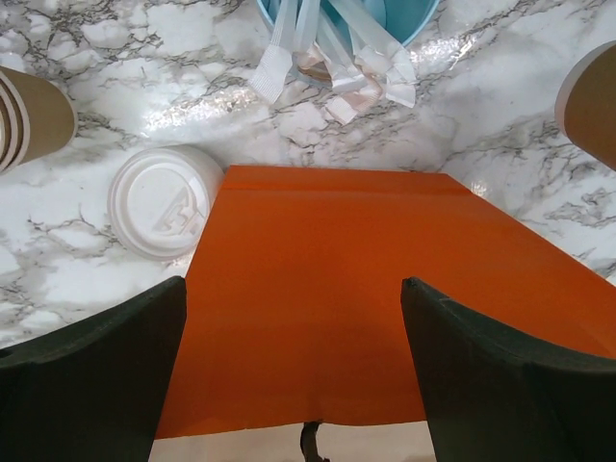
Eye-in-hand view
- How far sideways must you move the gripper to be aligned with the loose white lid near (159, 200)? Tell me briefly.
- 5.0 in to the left or so.
- From the tips of the fingers, how far forward along the approach axis is the loose white lid near (159, 200)? Tell me briefly.
- 6.1 in from the fingertips.
